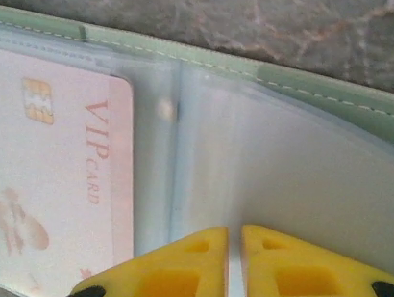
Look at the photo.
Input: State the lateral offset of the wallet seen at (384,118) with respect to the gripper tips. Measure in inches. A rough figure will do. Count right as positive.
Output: 1
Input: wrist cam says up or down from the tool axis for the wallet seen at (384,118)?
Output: up
